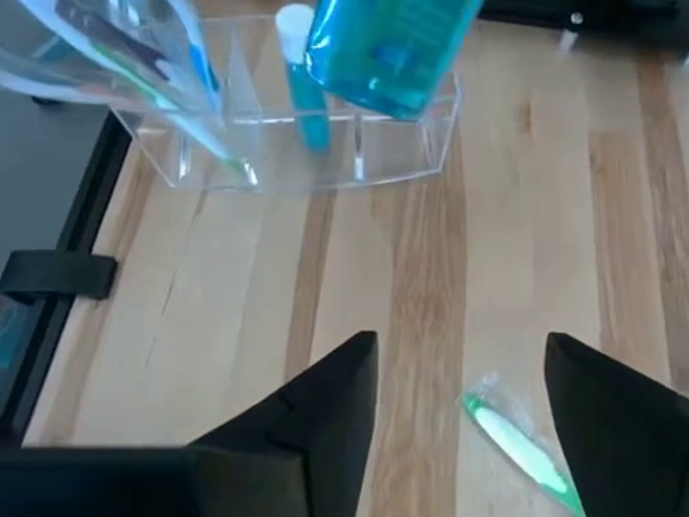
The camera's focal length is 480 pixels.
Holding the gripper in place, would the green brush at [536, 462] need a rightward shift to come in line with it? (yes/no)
no
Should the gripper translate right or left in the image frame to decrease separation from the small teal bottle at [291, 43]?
left
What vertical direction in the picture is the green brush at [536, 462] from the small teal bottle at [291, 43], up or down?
down
